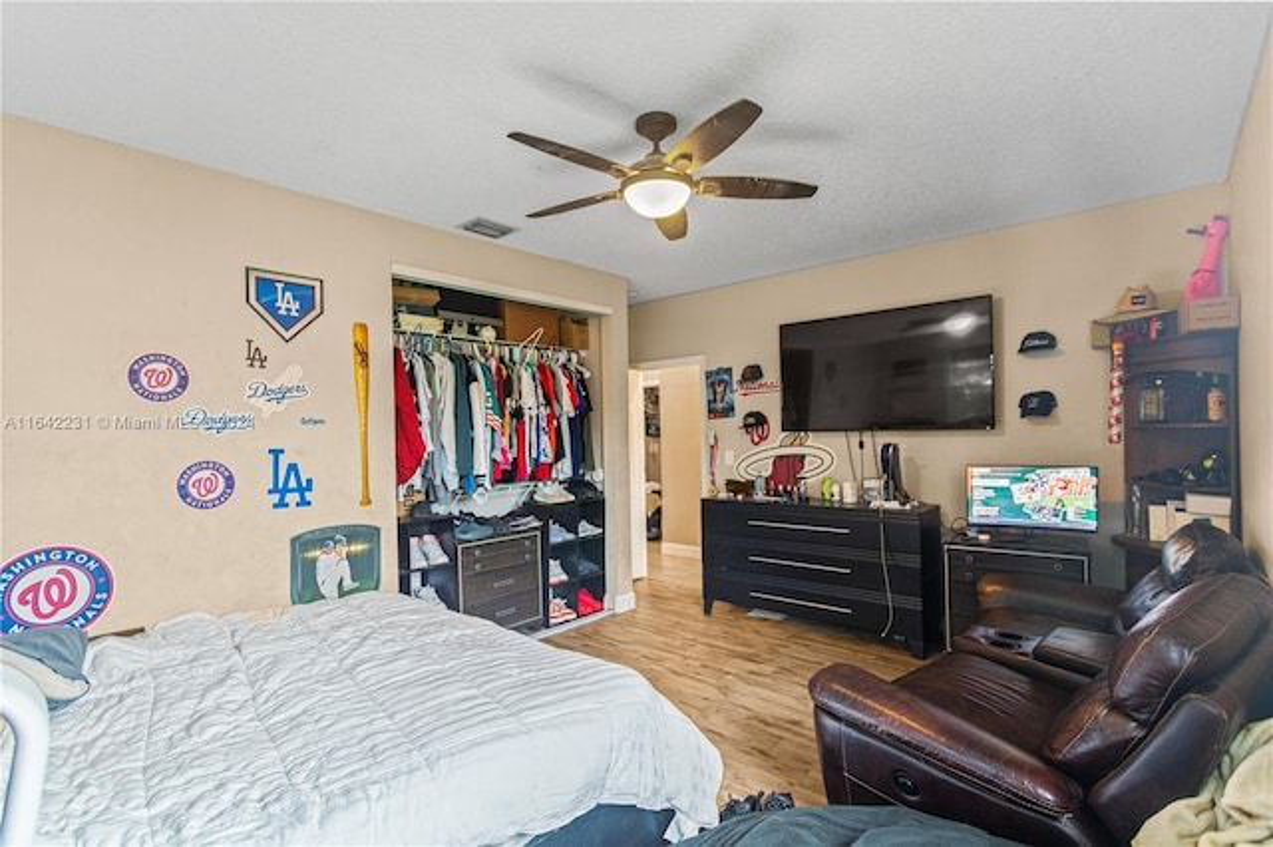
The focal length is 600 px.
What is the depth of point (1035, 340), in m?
3.508
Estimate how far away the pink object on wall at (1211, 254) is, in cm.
276.6
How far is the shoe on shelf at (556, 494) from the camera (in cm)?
425.8
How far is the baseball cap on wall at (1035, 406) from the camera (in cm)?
352.1
